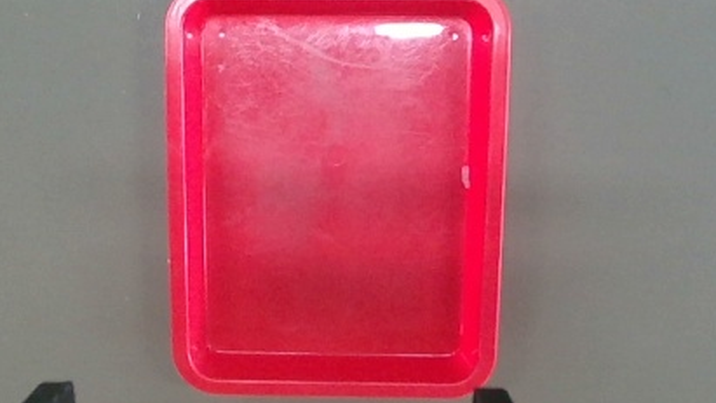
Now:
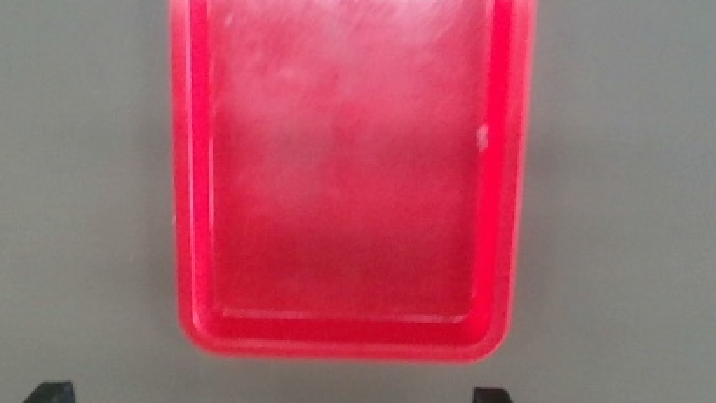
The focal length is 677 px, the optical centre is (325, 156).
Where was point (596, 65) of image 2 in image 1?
[572, 106]
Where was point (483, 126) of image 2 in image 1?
[466, 166]
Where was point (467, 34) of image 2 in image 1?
[449, 78]
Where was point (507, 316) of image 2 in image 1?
[495, 351]
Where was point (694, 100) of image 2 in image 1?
[666, 138]
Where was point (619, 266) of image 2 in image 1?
[602, 299]
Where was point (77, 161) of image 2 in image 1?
[75, 205]
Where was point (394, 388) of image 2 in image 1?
out of view
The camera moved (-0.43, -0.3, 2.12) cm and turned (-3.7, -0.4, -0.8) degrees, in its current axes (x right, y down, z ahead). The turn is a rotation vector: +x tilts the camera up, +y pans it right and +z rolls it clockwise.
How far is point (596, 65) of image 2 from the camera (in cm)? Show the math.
Same point in image 1: (572, 106)
Lens distortion: small
Corrected for the turn = (572, 106) rotated by (3.7, 0.4, 0.8) degrees = (580, 65)
Shift in x = 580 − 596 = -16 px
Pixels from centre = 580 − 325 = 255 px
Depth = (focal length × move right − pixels from centre × move ahead) / shift = (677 × (-0.43) − 255 × 2.12) / (-16) = (-291.11 − 540.6) / (-16) = -831.71 / (-16) = 52.0 cm
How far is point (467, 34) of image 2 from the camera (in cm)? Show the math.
Same point in image 1: (449, 78)
Lens distortion: small
Corrected for the turn = (449, 78) rotated by (3.7, 0.4, 0.8) degrees = (456, 35)
Shift in x = 456 − 467 = -11 px
Pixels from centre = 456 − 325 = 131 px
Depth = (focal length × move right − pixels from centre × move ahead) / shift = (677 × (-0.43) − 131 × 2.12) / (-11) = (-291.11 − 277.72) / (-11) = -568.83 / (-11) = 51.7 cm
